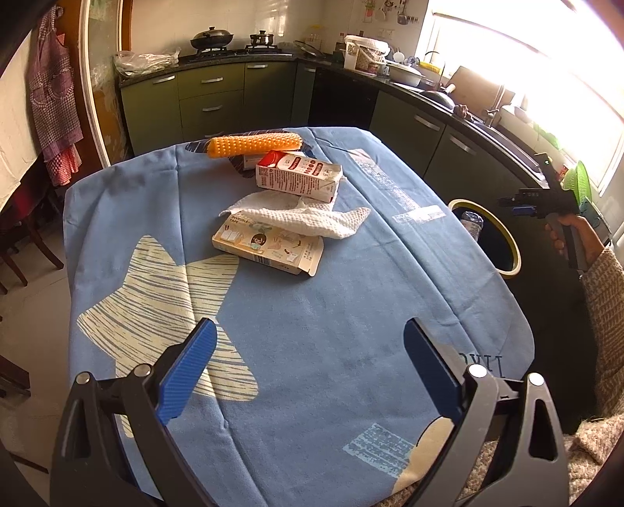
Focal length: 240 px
(1) How much does the beige carton at (269,245) measure along its longest side, in centimeters? Digits only.
Solution: 12
(2) The bottle at (473,222) and the white paper towel: which of them is farther from the lens?
Solution: bottle
(3) Give me the range from the camera to the beige carton at (269,245). Report lengths in centimeters. Digits only.
Solution: 25
